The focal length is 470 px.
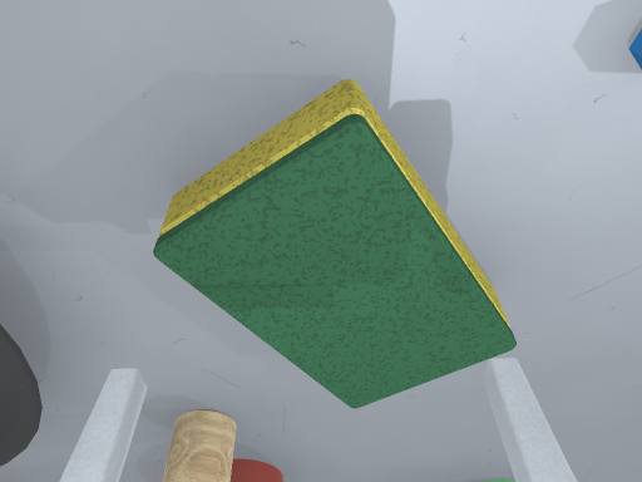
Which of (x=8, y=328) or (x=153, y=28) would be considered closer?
(x=153, y=28)

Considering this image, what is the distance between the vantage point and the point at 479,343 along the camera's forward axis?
0.15 metres

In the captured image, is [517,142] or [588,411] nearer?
[517,142]

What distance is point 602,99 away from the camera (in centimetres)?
12.4

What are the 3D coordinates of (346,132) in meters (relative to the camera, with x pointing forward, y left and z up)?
(0.099, -0.005, 0.023)

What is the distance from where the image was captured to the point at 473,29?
111 millimetres

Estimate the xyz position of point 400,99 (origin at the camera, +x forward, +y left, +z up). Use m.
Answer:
(0.122, -0.021, 0.037)

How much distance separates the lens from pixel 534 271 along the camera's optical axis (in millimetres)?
166

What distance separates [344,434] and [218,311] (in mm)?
110

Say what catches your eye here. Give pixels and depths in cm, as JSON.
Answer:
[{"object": "sponge", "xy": [336, 254], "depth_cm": 12.2}]

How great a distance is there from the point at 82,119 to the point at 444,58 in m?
0.09

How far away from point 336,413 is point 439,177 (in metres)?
0.14

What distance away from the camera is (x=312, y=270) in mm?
126

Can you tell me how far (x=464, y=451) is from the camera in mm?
257

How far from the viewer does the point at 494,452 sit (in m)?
0.26

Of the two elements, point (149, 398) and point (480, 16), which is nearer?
point (480, 16)

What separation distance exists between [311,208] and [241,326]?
8.5 cm

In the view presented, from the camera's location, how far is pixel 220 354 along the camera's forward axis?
192mm
